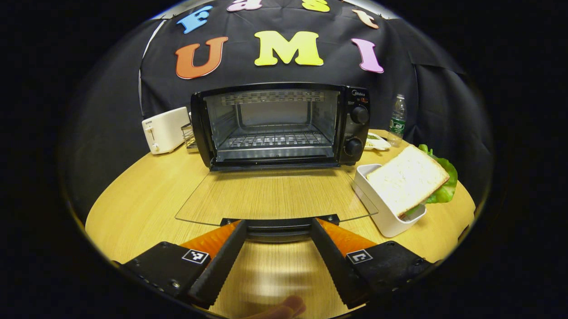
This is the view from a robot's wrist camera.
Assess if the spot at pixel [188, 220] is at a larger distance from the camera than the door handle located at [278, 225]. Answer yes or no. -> Yes.
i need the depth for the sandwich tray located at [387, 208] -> 148 millimeters.
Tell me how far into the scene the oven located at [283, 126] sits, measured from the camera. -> 434 millimeters.
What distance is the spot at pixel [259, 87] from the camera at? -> 209 millimeters.
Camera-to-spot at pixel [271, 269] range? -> 120 millimeters.
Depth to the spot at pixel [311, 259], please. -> 132 millimeters.
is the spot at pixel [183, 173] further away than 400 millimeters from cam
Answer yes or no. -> No.
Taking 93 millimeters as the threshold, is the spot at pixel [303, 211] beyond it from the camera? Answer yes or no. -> Yes.
